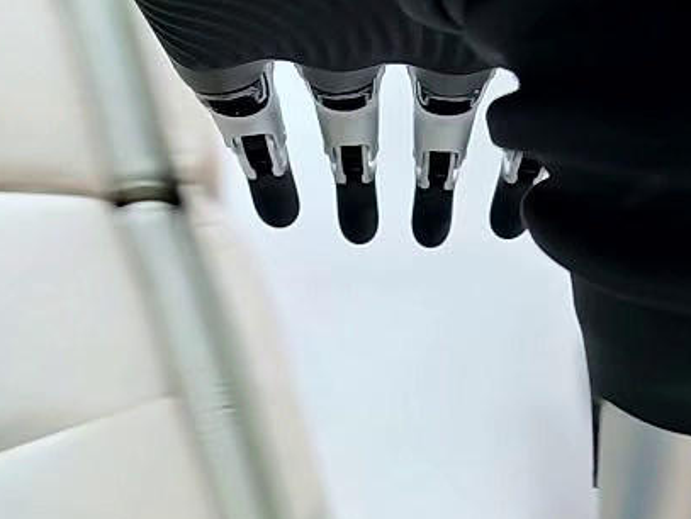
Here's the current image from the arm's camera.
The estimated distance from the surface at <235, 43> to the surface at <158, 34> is 1.4 cm.
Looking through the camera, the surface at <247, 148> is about 16.3 cm away.
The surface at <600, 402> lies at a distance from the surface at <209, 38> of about 8.9 cm.
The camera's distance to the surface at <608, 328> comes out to 6.6 cm.
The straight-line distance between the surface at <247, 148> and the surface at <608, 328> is 12.2 cm.
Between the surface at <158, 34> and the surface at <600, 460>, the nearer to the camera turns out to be the surface at <600, 460>.
